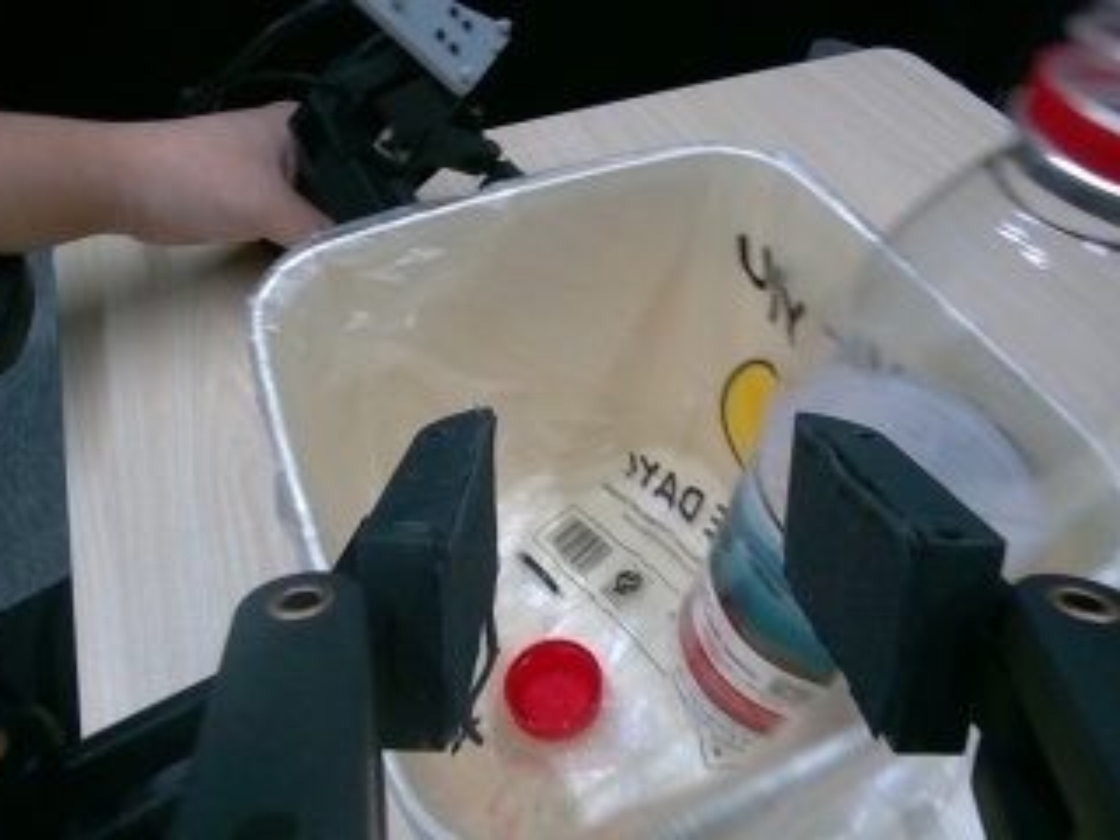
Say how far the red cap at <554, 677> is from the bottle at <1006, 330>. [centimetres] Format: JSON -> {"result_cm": 19}
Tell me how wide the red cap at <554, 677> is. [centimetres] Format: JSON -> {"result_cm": 3}
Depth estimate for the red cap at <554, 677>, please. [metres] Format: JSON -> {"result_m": 0.25}
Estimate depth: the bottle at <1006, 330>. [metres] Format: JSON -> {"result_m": 0.11}
